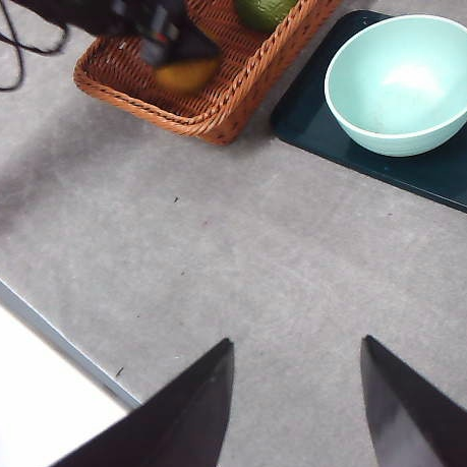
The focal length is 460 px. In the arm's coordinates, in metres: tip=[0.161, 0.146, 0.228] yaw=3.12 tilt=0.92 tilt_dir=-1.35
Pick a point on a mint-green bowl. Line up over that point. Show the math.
Mint-green bowl: pixel (405, 81)
Spot straight below the gripper: (392, 440)
Gap right in the image ~ 0.043 m
Gap up in the image ~ 0.285 m
Image right, in the arm's axes = (cos(yaw), sin(yaw)) = (cos(3.12), sin(3.12)) = (-1.000, 0.022)
Image up, in the arm's axes = (-sin(yaw), cos(yaw)) = (-0.022, -1.000)
Move = gap right * image right + gap up * image up = 0.043 * (-1.000, 0.022) + 0.285 * (-0.022, -1.000) = (-0.049, -0.284) m
Target = tip + move = (0.161, 0.146) + (-0.049, -0.284) = (0.112, -0.138) m
Length of the move = sqrt((-0.049)**2 + (-0.284)**2) = 0.288 m
Lined up before moving (within 0.02 m)? 0.288 >= 0.02, so no
